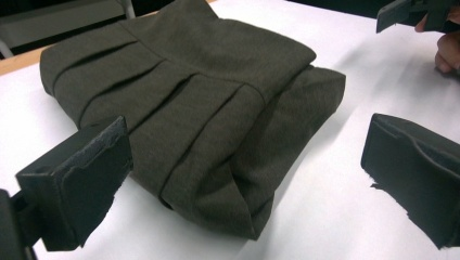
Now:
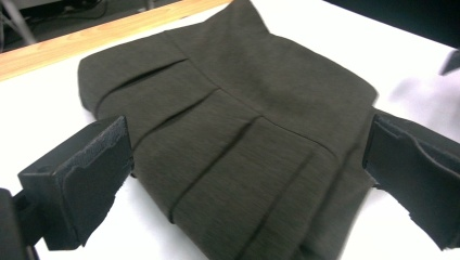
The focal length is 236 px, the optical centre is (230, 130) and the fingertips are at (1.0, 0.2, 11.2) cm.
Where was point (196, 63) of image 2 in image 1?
[147, 44]
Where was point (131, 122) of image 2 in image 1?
[82, 90]
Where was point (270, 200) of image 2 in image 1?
[197, 130]
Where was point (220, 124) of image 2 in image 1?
[162, 83]
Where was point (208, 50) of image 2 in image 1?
[159, 33]
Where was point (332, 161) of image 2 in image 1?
[255, 96]
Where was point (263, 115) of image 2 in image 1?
[200, 72]
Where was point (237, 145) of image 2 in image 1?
[176, 97]
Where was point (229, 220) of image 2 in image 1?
[161, 150]
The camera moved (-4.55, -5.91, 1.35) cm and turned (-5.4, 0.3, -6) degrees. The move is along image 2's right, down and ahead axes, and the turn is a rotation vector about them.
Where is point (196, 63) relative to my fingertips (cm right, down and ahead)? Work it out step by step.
Same point in image 1: (147, 44)
Lens distortion: small
Without the rotation = (147, 44) rotated by (5.4, -0.3, 6) degrees = (153, 9)
Parallax in y = 9 - 63 = -54 px
Pixels from centre = 9 - 130 = -121 px
Depth = (focal length · move down - pixels from centre · move ahead) / parallax = (236 · (-5.91) - (-121) · 1.35) / (-54) = (-1394.76 - (-163.35)) / (-54) = -1231.41 / (-54) = 22.8 cm
Right of the camera = (x - centre x) · depth / focal length = (196 - 230) · 22.8 / 236 = -3.3 cm
Down from the camera = (y - centre y) · depth / focal length = (63 - 130) · 22.8 / 236 = -6.5 cm
Offset = (right, down, depth) - fingertips = (-3.3, -6.5, 22.8) - (1.0, 0.2, 11.2) = (-4.3, -6.7, 11.6) cm
Between the fingers? no
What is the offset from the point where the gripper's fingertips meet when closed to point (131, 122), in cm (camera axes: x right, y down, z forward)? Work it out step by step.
Same point in image 1: (82, 90)
Lens distortion: small
Without the rotation = (82, 90) rotated by (5.4, -0.3, 6) degrees = (83, 51)
Parallax in y = 51 - 122 = -71 px
Pixels from centre = 51 - 130 = -79 px
Depth = (focal length · move down - pixels from centre · move ahead) / parallax = (236 · (-5.91) - (-79) · 1.35) / (-71) = (-1394.76 - (-106.65)) / (-71) = -1288.11 / (-71) = 18.1 cm
Right of the camera = (x - centre x) · depth / focal length = (131 - 230) · 18.1 / 236 = -7.6 cm
Down from the camera = (y - centre y) · depth / focal length = (122 - 130) · 18.1 / 236 = -0.6 cm
Offset = (right, down, depth) - fingertips = (-7.6, -0.6, 18.1) - (1.0, 0.2, 11.2) = (-8.6, -0.8, 6.9) cm
Between the fingers? no
